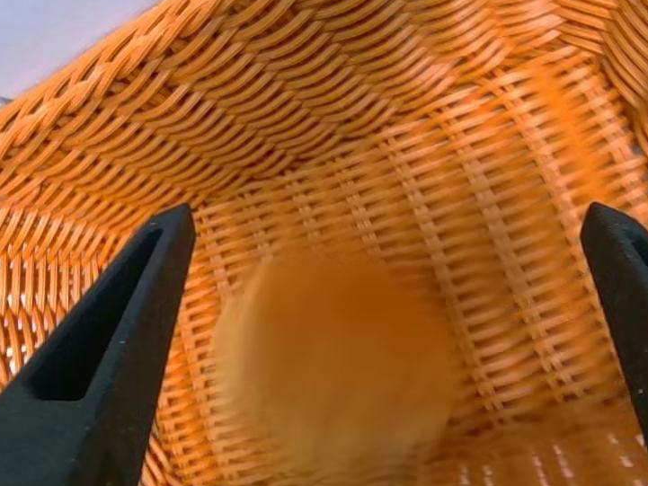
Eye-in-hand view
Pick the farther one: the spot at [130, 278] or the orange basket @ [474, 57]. The orange basket @ [474, 57].
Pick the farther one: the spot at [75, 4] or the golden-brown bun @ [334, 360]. The golden-brown bun @ [334, 360].
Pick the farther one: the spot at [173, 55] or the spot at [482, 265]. The spot at [482, 265].
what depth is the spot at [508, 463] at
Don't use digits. Seven inches.
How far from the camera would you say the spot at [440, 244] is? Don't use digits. Nine inches.
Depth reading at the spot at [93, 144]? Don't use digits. Eight inches.
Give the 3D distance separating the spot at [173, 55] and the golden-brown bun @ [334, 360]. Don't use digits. Five inches.
